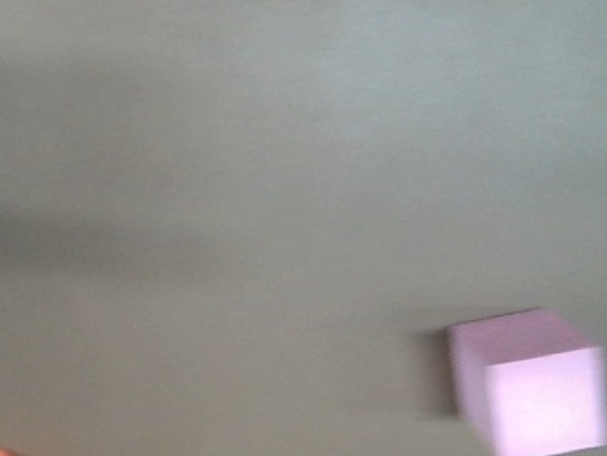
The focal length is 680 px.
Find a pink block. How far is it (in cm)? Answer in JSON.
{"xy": [531, 382], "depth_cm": 37.1}
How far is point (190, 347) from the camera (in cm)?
42.8
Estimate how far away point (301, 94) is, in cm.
39.3
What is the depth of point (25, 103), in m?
0.391
